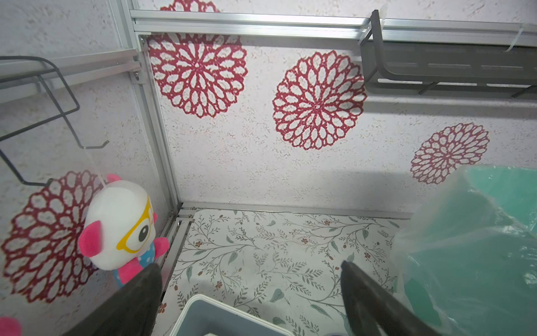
the pink-white plush at pixel <121, 224>–point <251, 144> distance	29.2 cm
depth reading for the pink-white plush at pixel <121, 224>	24.8 cm
point <450, 11> distance from point <381, 174>	32.8 cm
